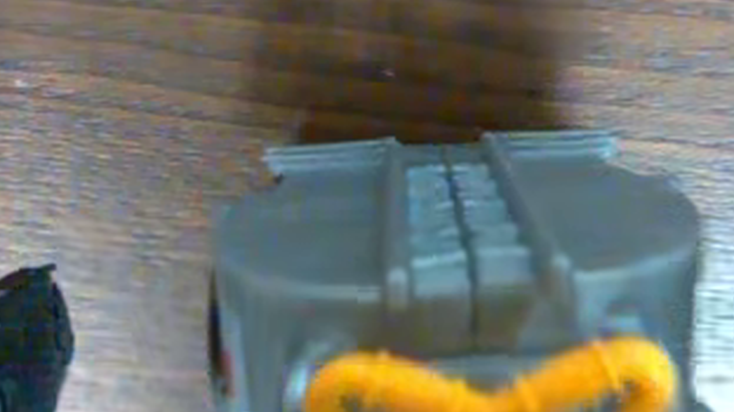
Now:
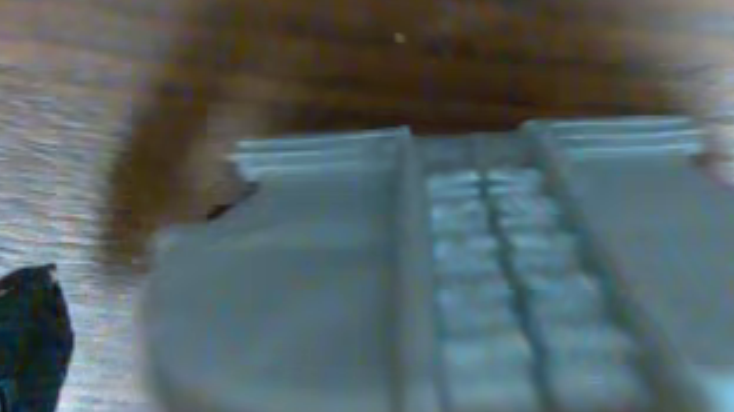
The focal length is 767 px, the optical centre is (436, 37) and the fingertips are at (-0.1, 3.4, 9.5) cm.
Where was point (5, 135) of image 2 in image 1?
[67, 151]
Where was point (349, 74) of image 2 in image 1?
[350, 102]
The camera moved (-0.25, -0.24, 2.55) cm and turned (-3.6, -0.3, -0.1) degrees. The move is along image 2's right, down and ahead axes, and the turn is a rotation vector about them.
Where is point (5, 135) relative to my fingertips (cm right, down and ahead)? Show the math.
Match in image 1: (67, 151)
Lens distortion: small
Without the rotation = (67, 151) rotated by (3.6, 0.3, 0.1) degrees = (74, 101)
Disparity in x = 74 - 5 = 69 px
Pixels from centre = 74 - 436 = -362 px
Depth = (focal length · move right - pixels from centre · move ahead) / disparity = (767 · (-0.25) - (-362) · 2.55) / 69 = (-191.75 - (-923.1)) / 69 = 731.35 / 69 = 10.6 cm
Right of the camera = (x - centre x) · depth / focal length = (5 - 436) · 10.6 / 767 = -6.0 cm
Down from the camera = (y - centre y) · depth / focal length = (135 - 37) · 10.6 / 767 = 1.4 cm
From the fingertips = (right, down, depth) - fingertips = (-6.0, 1.4, 10.6) - (-0.1, 3.4, 9.5) = (-5.9, -2.0, 1.1) cm
Is that point where the fingertips would close? no
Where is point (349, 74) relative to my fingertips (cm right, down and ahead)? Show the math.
Match in image 1: (350, 102)
Lens distortion: small
Without the rotation = (350, 102) rotated by (3.6, 0.3, 0.1) degrees = (354, 53)
Disparity in y = 53 - 74 = -21 px
Pixels from centre = 53 - 37 = 16 px
Depth = (focal length · move down - pixels from centre · move ahead) / disparity = (767 · (-0.24) - 16 · 2.55) / (-21) = (-184.08 - 40.8) / (-21) = -224.88 / (-21) = 10.7 cm
Right of the camera = (x - centre x) · depth / focal length = (349 - 436) · 10.7 / 767 = -1.2 cm
Down from the camera = (y - centre y) · depth / focal length = (74 - 37) · 10.7 / 767 = 0.5 cm
From the fingertips = (right, down, depth) - fingertips = (-1.2, 0.5, 10.7) - (-0.1, 3.4, 9.5) = (-1.1, -2.9, 1.2) cm
Is that point where the fingertips would close? no
